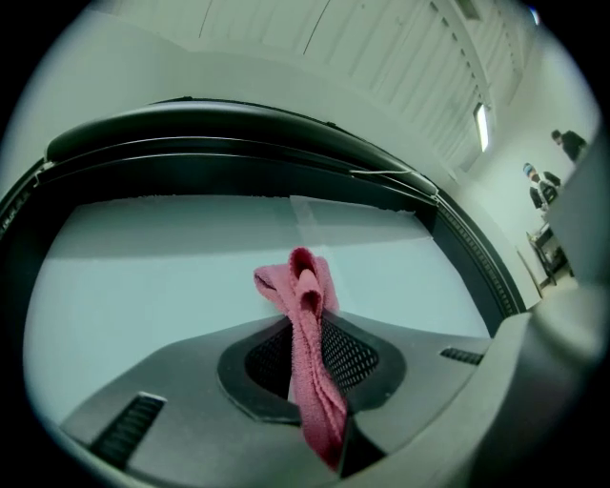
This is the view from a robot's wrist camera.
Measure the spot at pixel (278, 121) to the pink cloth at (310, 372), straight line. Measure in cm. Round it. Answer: Close to 23 centimetres.
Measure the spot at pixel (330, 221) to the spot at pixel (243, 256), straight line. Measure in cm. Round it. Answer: Close to 13 centimetres.
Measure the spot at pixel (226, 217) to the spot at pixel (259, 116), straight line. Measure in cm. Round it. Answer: Close to 12 centimetres.
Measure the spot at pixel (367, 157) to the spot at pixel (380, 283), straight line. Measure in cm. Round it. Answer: Close to 18 centimetres.
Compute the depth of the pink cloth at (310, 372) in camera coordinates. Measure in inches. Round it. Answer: That's 3 inches.
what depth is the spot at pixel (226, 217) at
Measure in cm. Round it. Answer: I'd say 15 centimetres.
